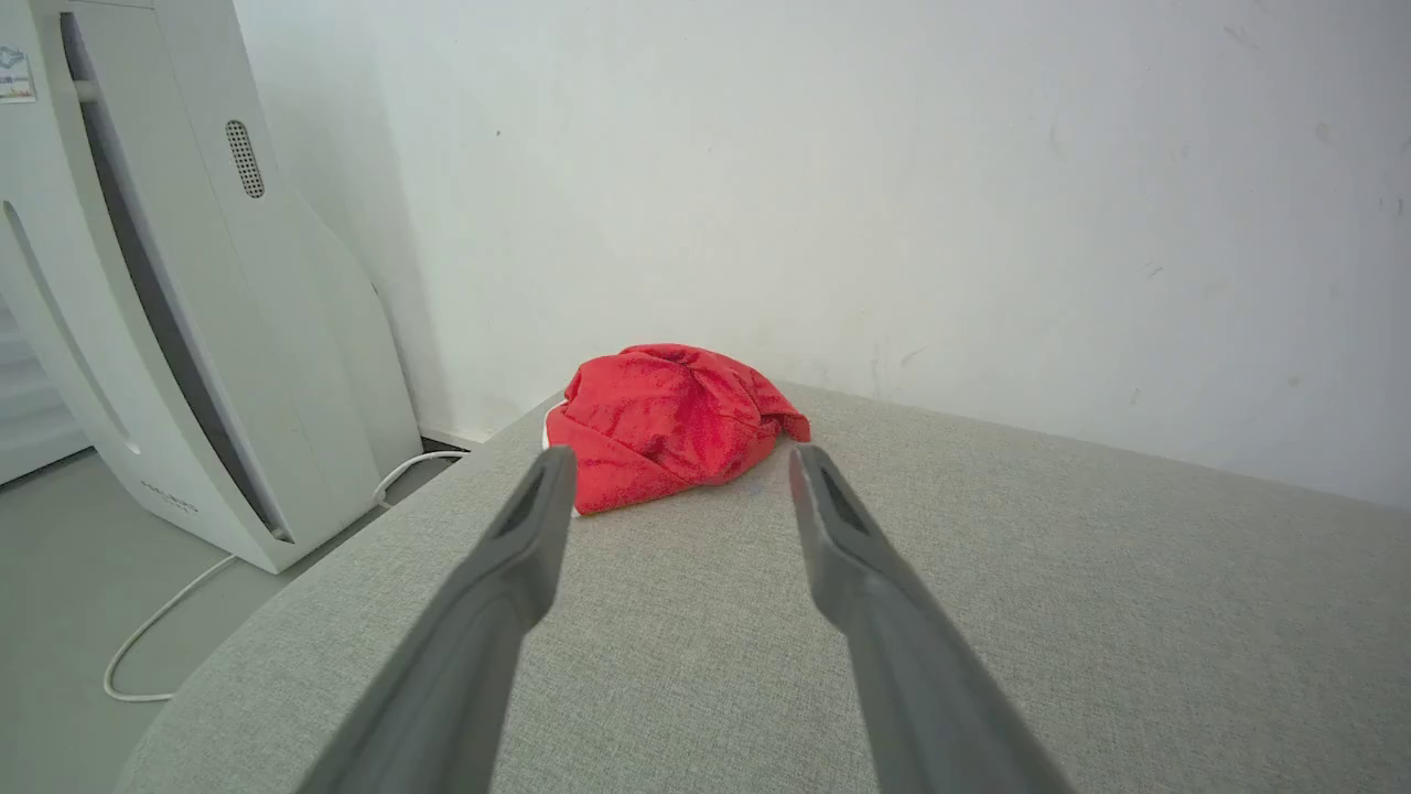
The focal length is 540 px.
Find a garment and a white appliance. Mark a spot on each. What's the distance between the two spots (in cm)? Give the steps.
Garment: at (666, 424), depth ≈ 34.5 cm
White appliance: at (165, 332), depth ≈ 61.1 cm
Difference across the image ≈ 62.7 cm
Depth difference = 61.1 - 34.5 = 26.6 cm
Straight-line distance = √(difference across the image² + depth difference²) = √(62.7² + 26.6²) = 68.1 cm
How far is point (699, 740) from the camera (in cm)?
22.5
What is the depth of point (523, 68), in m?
0.663
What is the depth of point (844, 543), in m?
0.080
